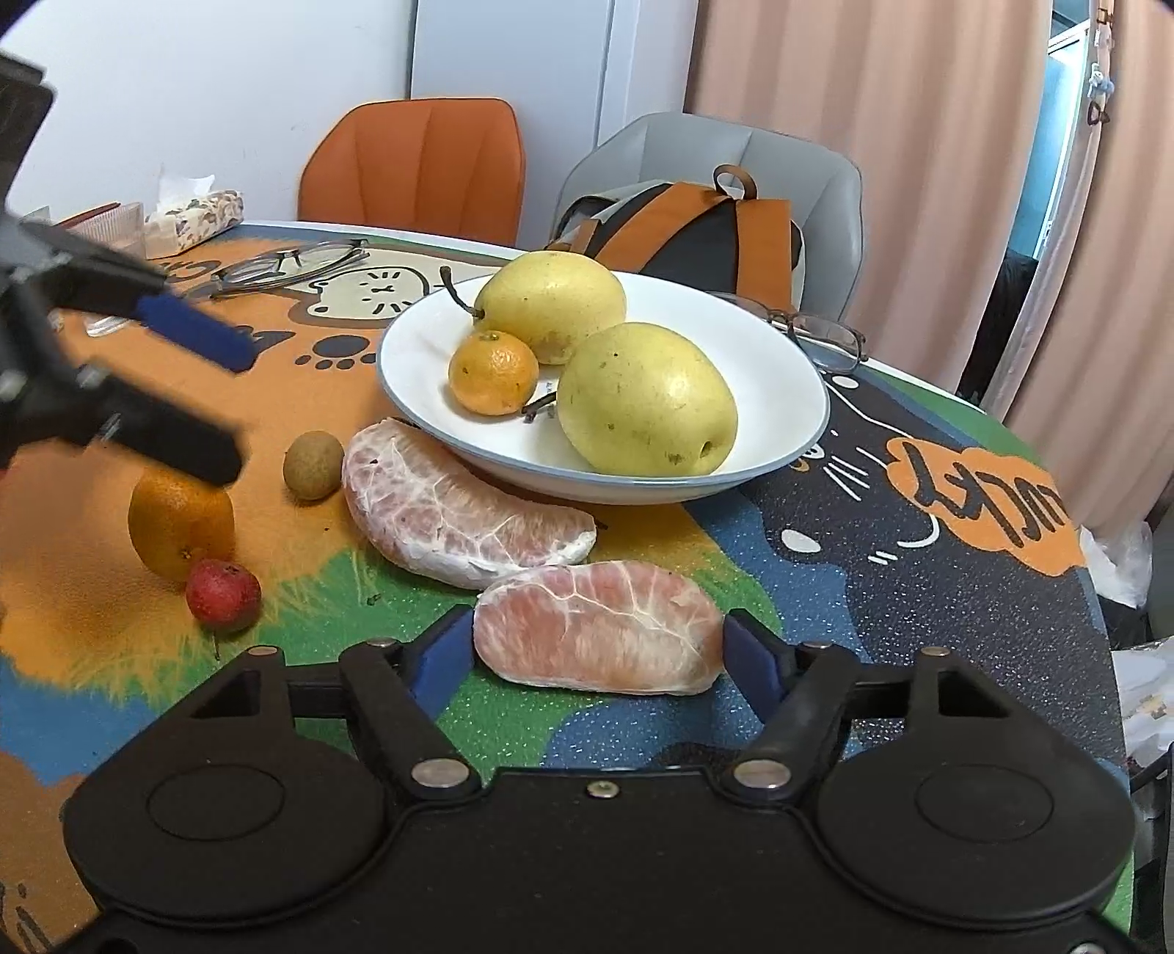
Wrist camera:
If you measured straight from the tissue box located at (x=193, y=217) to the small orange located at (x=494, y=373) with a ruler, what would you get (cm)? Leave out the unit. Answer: 57.7
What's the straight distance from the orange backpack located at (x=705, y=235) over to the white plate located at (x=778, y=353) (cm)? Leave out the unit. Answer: 44.8
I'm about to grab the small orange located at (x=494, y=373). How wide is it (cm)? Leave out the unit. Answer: 4.0
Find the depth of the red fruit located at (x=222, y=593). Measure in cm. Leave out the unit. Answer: 13.6
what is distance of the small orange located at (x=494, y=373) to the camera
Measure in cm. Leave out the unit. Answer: 22.6
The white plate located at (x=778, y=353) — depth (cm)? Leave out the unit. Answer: 27.1
